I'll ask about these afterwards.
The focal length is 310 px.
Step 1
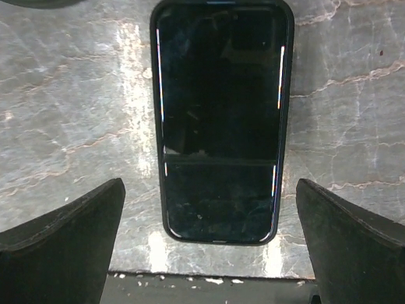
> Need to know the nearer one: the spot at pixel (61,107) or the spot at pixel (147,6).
The spot at pixel (147,6)
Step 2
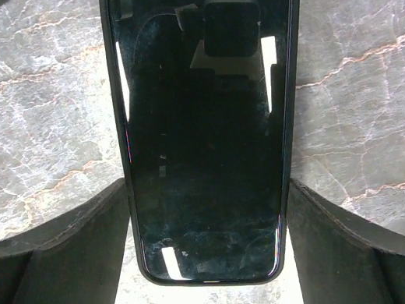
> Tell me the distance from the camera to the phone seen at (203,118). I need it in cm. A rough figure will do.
13 centimeters
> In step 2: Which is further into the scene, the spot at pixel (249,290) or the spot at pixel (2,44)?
The spot at pixel (249,290)
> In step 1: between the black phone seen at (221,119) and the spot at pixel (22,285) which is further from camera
The black phone seen at (221,119)
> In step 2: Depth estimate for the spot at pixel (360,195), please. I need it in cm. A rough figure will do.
15 centimeters
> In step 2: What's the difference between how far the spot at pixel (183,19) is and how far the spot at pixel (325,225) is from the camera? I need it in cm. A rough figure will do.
2 centimeters
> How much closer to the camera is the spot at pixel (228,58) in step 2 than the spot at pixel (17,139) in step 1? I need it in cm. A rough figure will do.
8 centimeters
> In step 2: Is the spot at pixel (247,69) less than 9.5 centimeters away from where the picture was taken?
No
